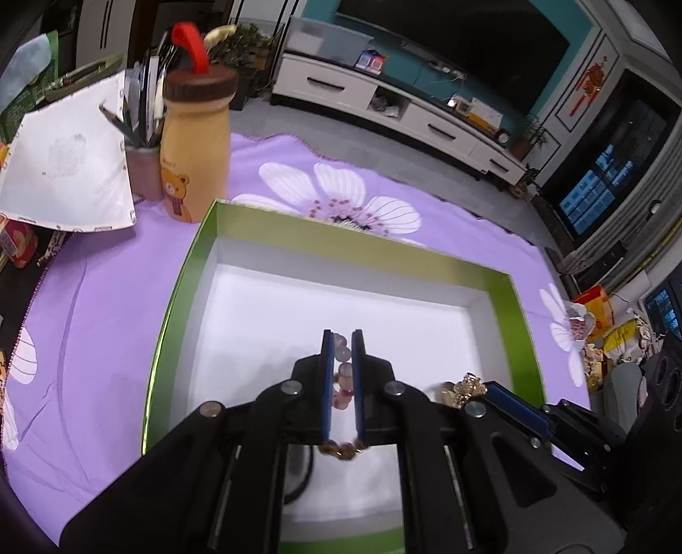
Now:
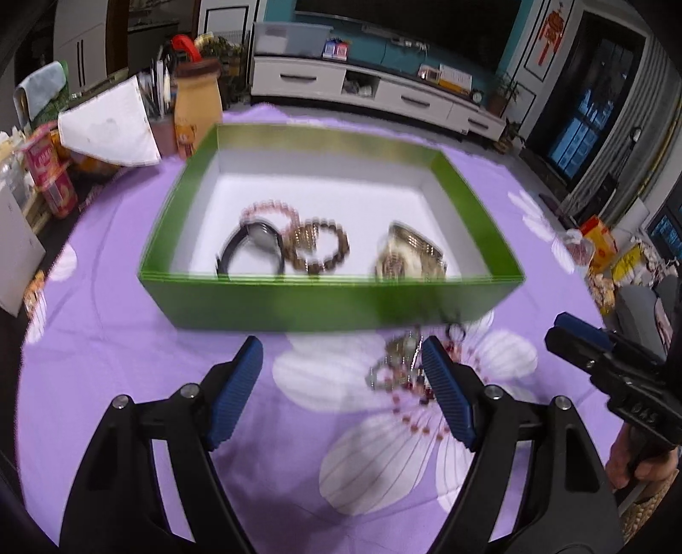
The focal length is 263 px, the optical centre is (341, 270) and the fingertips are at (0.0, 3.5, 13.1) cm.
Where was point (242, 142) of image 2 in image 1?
[248, 229]
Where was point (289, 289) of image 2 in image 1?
out of view
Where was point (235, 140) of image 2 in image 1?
[239, 227]
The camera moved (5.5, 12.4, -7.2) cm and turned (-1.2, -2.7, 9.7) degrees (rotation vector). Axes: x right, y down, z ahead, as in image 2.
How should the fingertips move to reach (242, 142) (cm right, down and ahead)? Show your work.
Same point in image 1: (248, 229)
Lens distortion: too large to triangulate
Depth by eye: about 25.2 cm
Right of the camera: about -11.0 cm
Down from the camera: about -14.2 cm
From the fingertips = (right, down, depth) - fingertips = (-11.0, -14.2, 25.2) - (0.0, 3.5, 13.1) = (-11.0, -17.7, 12.1) cm
If I closed now, would that point be between the fingertips? no
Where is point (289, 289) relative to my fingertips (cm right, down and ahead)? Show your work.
Same point in image 1: out of view, so can't triangulate
Depth by eye: about 13.8 cm
Right of the camera = (x - centre x) * depth / focal length = (289 - 341) * 13.8 / 263 = -2.7 cm
Down from the camera = (y - centre y) * depth / focal length = (289 - 270) * 13.8 / 263 = 1.0 cm
From the fingertips = (right, down, depth) - fingertips = (-2.7, 1.0, 13.8) - (0.0, 3.5, 13.1) = (-2.7, -2.5, 0.7) cm
If I closed now, would that point be between the fingertips? no
